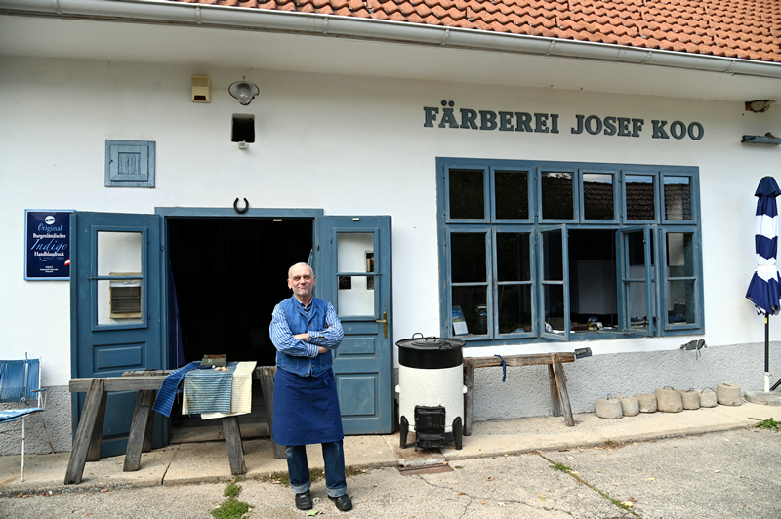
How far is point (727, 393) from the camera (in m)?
6.57
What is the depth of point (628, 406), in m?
6.20
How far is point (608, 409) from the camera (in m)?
6.08
